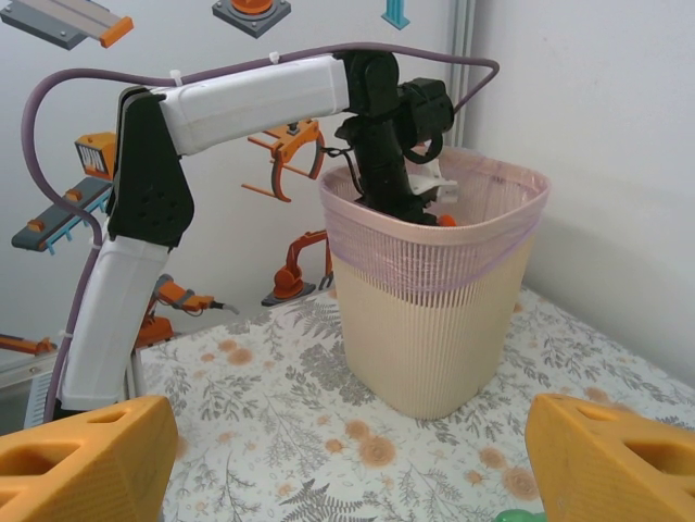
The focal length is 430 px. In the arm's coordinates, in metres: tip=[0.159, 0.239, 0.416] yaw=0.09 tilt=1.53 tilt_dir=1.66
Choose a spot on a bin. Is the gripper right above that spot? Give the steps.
Bin: at (428, 294)
Where the gripper would land: below the picture
Gap right in the picture ~ 0.081 m
Gap up in the picture ~ 0.326 m
Picture right, in the arm's axes = (cos(yaw), sin(yaw)) = (cos(0.09), sin(0.09)) = (0.996, 0.090)
Picture up, in the arm's axes = (-sin(yaw), cos(yaw)) = (-0.090, 0.996)
Move = gap right * picture right + gap up * picture up = 0.081 * (0.996, 0.090) + 0.326 * (-0.090, 0.996) = (0.051, 0.332) m
Goal = tip + move = (0.159, 0.239) + (0.051, 0.332) = (0.210, 0.571) m
Distance to move = sqrt(0.051**2 + 0.332**2) = 0.336 m
Lined up (within 0.02 m)? 0.336 >= 0.02, so no
